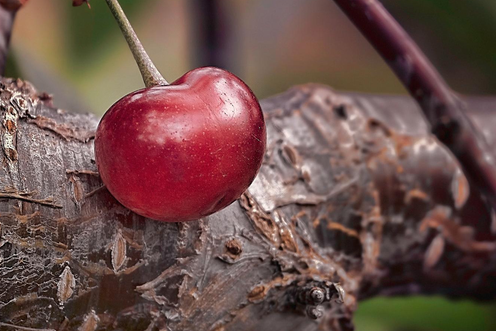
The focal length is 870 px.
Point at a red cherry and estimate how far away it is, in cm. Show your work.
Location: (181, 145)
Endpoints: (102, 178), (262, 112)
Span in the image = sqrt((262 - 102)**2 + (178 - 112)**2) = 173 px
Real span ~ 2.3 cm
Depth = focal length * real span / span in the image = 870 * 2.3 / 173 = 11.6 cm
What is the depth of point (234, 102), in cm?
11.7
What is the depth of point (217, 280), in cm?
13.5
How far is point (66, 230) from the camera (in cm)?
12.6
